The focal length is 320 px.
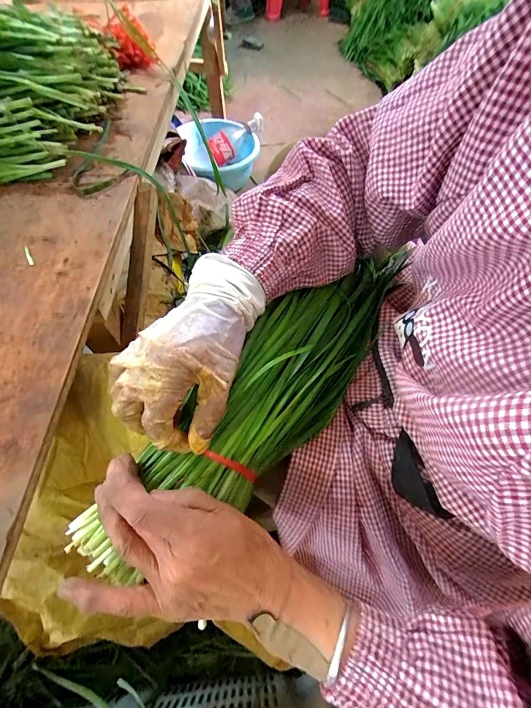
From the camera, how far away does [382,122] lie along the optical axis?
266 millimetres

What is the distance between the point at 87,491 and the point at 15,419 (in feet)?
0.732

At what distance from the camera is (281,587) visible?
212 mm

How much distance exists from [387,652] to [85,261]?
0.419 metres

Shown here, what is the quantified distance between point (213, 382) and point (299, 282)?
0.129 m

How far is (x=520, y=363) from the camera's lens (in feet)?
0.532

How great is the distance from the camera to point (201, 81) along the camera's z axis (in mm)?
1289

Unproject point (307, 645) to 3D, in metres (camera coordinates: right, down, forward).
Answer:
(0.027, 0.184, 0.203)

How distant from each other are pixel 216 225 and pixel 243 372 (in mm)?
802

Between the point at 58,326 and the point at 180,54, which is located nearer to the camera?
the point at 58,326

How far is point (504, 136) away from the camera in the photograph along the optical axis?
18.5 centimetres

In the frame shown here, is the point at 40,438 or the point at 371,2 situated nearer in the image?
the point at 40,438

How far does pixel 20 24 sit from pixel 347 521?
658 mm

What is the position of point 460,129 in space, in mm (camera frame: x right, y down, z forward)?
(128, -147, 210)

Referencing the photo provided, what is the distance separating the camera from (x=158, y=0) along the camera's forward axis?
2.291 ft

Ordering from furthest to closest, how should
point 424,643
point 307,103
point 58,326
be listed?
point 307,103 > point 58,326 > point 424,643

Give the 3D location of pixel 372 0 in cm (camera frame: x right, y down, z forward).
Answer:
(52.1, -171.5, 155.7)

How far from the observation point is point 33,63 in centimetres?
37.6

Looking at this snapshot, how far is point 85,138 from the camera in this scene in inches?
17.27

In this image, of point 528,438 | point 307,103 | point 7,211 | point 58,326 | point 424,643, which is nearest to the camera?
point 528,438

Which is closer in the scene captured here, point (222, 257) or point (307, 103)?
point (222, 257)

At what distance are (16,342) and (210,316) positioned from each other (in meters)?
0.199

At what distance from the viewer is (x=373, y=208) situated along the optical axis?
0.945 feet
